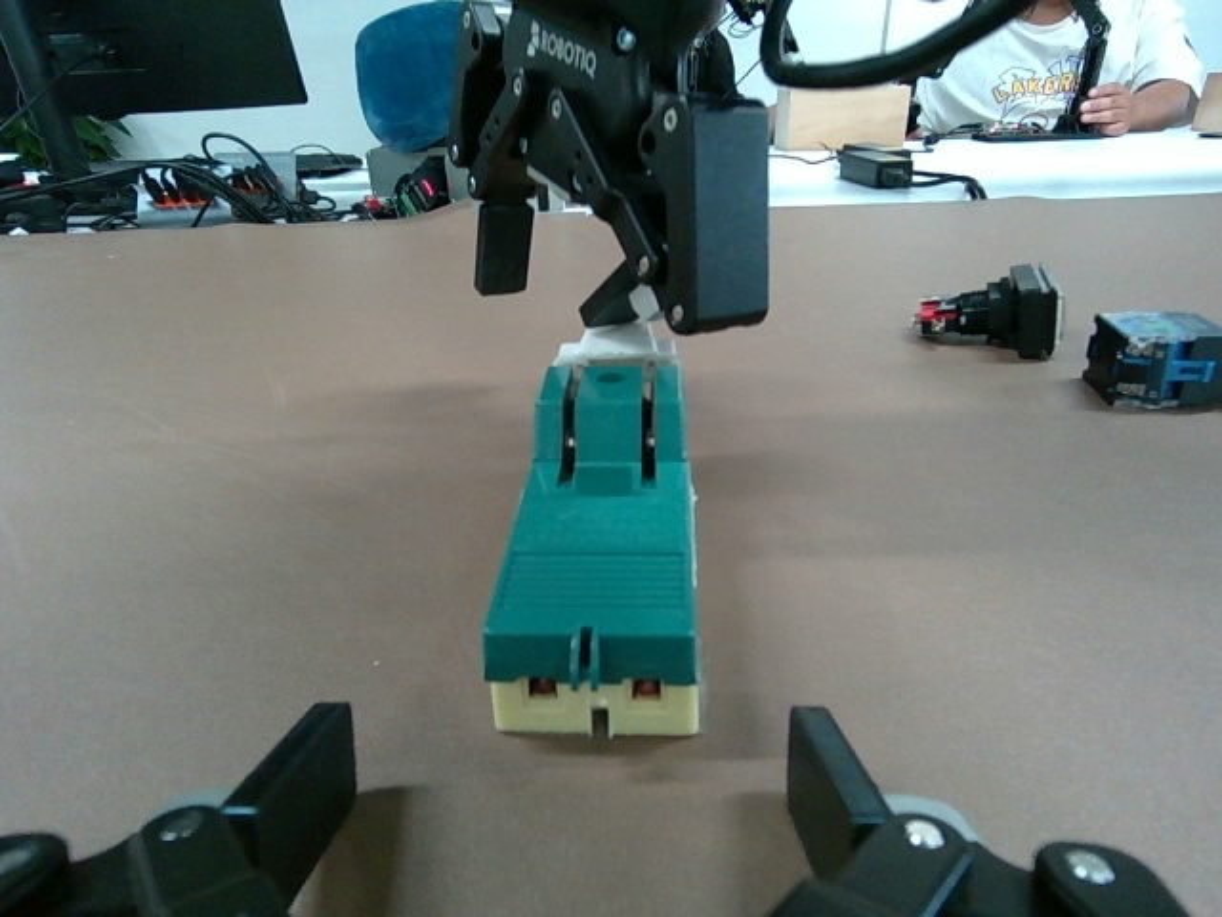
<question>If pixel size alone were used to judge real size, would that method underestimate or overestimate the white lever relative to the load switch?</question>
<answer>Underestimate.</answer>
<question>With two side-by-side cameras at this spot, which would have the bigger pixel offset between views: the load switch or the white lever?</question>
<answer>The load switch.</answer>
